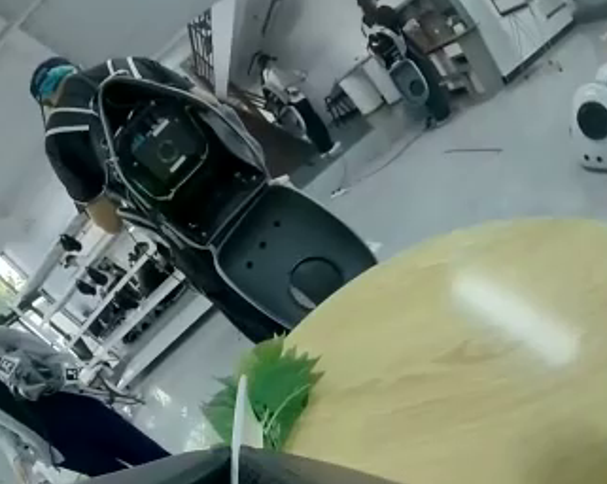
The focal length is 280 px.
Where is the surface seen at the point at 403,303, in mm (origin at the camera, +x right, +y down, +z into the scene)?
(130, 74, 361)

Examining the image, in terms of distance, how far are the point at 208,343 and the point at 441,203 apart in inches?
86.78

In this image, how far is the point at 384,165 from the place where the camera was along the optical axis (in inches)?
123.97

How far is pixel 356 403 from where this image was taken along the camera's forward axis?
0.902ft

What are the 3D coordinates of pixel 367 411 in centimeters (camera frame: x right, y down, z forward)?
(7.2, 16.7, 26.0)

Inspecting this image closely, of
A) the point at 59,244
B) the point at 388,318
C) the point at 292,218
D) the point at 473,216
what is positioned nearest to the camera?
the point at 388,318

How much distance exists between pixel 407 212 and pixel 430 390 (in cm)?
198.3

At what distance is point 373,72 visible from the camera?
3.90 m

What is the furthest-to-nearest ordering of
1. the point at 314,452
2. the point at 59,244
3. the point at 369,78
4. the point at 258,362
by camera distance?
the point at 369,78 → the point at 59,244 → the point at 258,362 → the point at 314,452

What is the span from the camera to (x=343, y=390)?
301 mm

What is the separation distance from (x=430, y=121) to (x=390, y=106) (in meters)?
0.88

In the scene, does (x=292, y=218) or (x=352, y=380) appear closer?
(x=352, y=380)

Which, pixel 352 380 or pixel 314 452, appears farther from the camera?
pixel 352 380

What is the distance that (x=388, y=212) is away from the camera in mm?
2276

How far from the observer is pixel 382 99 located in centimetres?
446.8

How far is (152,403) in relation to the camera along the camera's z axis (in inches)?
85.30

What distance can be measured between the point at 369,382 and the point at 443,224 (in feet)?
5.41

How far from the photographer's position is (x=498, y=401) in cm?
19.3

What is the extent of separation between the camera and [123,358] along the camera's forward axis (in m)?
3.28

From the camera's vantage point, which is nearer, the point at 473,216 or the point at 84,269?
the point at 473,216

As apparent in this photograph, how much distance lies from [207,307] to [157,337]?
1.02 m

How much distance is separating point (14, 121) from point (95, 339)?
2925mm

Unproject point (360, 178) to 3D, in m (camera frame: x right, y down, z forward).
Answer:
(0.634, -0.709, 3.305)
